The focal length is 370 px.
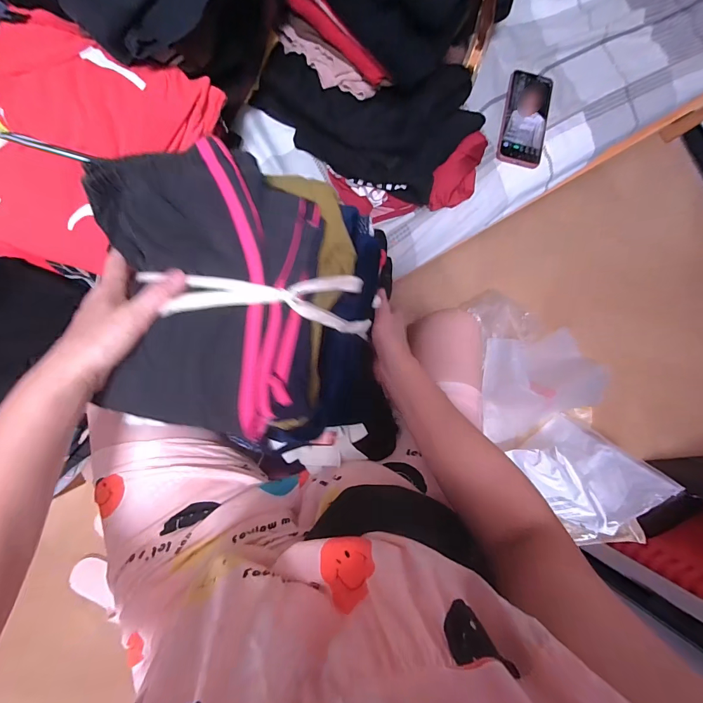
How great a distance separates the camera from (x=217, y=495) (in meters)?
0.40

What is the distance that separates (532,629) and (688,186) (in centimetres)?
158.1

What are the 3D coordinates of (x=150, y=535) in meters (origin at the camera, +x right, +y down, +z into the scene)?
(-0.200, 0.183, 0.364)

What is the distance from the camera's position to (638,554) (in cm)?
90.8

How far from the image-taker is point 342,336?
379mm

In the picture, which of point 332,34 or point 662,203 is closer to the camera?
point 332,34

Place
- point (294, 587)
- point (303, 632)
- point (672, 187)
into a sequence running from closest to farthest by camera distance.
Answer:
point (303, 632) < point (294, 587) < point (672, 187)

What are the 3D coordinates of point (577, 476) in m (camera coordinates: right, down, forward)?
(0.509, 0.282, 0.826)

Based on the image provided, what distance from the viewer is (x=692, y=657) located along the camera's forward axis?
1.873 feet

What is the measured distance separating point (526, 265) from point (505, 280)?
0.280 ft

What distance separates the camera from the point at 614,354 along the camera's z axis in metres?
1.35

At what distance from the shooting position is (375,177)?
545 millimetres

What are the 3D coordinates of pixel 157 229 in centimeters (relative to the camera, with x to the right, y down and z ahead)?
(-16.6, -10.5, 31.3)

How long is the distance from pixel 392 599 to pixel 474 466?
0.17 metres

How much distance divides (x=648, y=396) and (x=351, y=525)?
1372 mm

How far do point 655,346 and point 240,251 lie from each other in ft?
5.08

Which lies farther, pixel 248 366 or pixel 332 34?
pixel 332 34

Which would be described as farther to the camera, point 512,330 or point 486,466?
point 512,330

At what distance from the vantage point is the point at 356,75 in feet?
1.65

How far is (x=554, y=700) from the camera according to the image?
0.17 meters

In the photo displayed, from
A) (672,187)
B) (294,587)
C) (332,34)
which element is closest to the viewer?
(294,587)

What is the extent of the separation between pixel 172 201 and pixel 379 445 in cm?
34.2

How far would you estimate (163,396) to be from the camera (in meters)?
0.31
